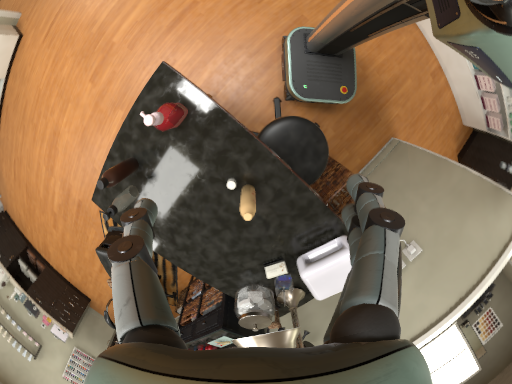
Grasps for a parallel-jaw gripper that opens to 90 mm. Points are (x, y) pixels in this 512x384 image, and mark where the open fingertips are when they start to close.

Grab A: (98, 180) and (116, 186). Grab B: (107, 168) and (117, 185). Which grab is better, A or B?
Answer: A

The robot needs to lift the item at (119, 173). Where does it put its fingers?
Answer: [[103, 170], [112, 188]]

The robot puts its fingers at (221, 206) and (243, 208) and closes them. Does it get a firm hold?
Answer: No

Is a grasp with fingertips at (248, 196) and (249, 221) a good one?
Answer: Yes

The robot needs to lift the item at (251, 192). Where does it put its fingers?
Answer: [[232, 209], [263, 207]]

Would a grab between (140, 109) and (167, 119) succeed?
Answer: Yes

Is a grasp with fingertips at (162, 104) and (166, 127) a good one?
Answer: No

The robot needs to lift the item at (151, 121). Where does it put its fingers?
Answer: [[150, 127], [154, 108]]

